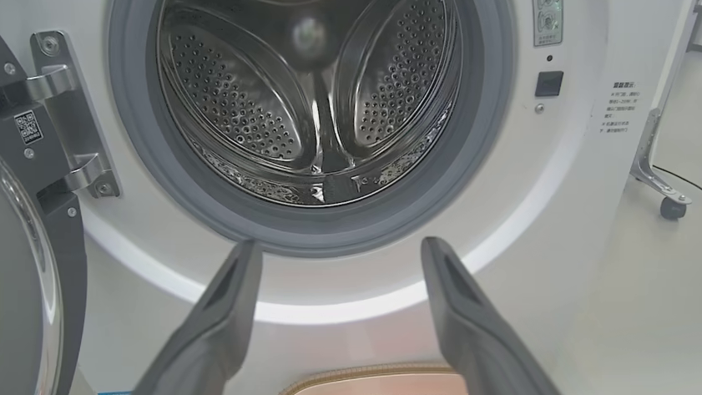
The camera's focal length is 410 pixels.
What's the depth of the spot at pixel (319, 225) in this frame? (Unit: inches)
15.3 in

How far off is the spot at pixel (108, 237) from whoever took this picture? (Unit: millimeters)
357 mm

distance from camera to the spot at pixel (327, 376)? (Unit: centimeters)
45.9 cm

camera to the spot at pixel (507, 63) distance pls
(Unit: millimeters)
332 mm

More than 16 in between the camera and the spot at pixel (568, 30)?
No

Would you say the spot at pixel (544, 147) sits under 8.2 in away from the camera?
No

